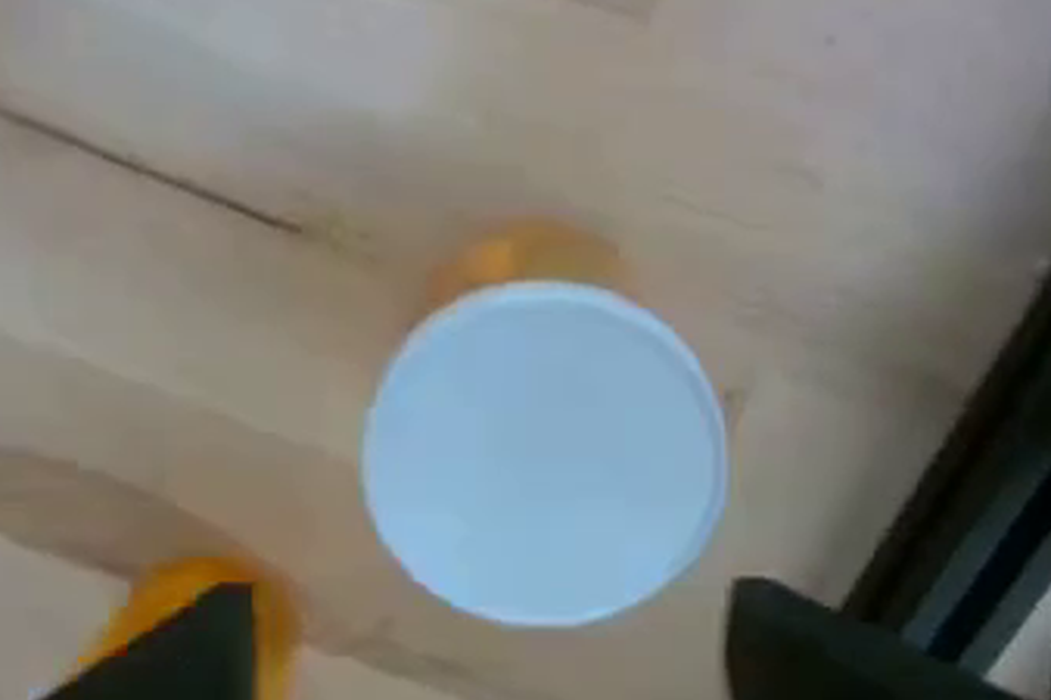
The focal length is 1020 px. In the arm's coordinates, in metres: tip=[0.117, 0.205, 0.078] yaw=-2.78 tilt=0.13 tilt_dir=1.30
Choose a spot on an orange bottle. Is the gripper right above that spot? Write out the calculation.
Orange bottle: at (542, 452)
Spot straight below the gripper: (514, 523)
Error right in the picture ≈ 0.004 m
Error up in the picture ≈ 0.010 m
Picture right, in the arm's axes = (cos(yaw), sin(yaw)) = (cos(-2.78), sin(-2.78)) = (-0.935, -0.354)
Picture up, in the arm's axes = (-sin(yaw), cos(yaw)) = (0.354, -0.935)
Move = error right * picture right + error up * picture up = 0.004 * (-0.935, -0.354) + 0.010 * (0.354, -0.935) = (0.000, -0.011) m
Target = tip + move = (0.117, 0.205) + (0.000, -0.011) = (0.117, 0.194) m
Distance to move = sqrt(0.000^2 + (-0.011)^2) = 0.011 m
Lined up (within 0.02 m)? 0.011 < 0.02, so yes
